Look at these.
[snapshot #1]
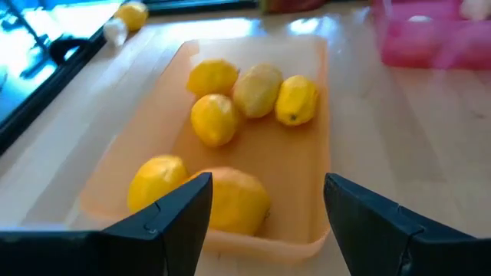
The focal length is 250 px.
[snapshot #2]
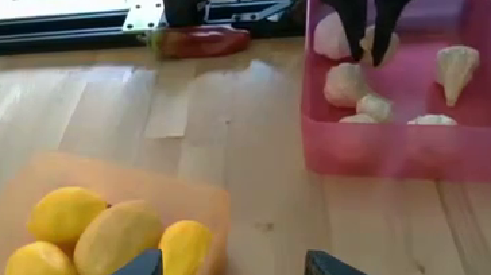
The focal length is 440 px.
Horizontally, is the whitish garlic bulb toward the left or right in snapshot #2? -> Right.
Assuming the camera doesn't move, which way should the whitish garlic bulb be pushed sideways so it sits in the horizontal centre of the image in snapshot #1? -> Right.
